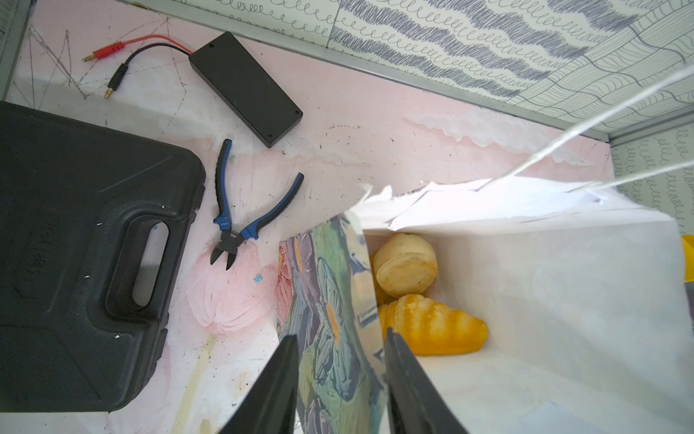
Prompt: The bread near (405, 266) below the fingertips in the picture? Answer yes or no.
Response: No.

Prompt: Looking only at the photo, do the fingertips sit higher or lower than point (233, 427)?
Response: In the photo, the fingertips appear higher than point (233, 427).

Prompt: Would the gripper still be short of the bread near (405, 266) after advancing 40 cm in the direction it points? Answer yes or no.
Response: No.

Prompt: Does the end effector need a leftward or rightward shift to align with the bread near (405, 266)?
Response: Confirmed: right.

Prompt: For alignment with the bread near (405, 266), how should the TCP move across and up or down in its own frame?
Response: It's 7.3 cm right and 9.0 cm down in the gripper's frame.

